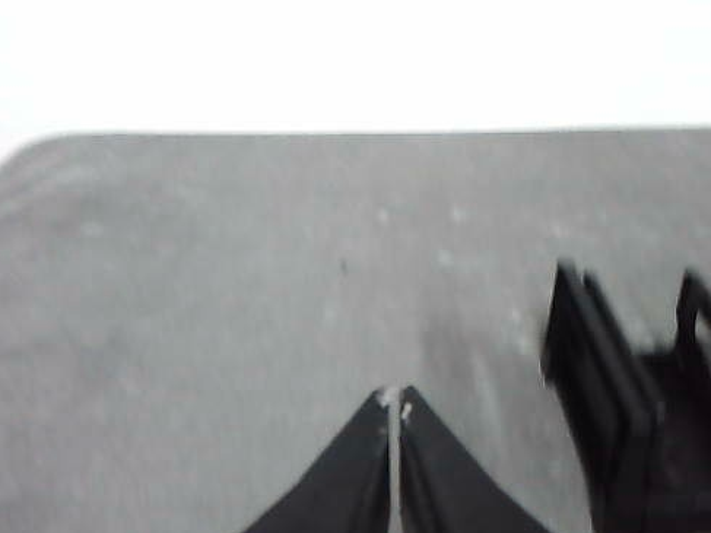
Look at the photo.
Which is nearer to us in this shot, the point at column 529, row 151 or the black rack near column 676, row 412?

The black rack near column 676, row 412.

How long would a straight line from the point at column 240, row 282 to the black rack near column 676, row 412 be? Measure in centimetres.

29.7 cm.

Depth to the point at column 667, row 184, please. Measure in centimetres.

59.2 cm.

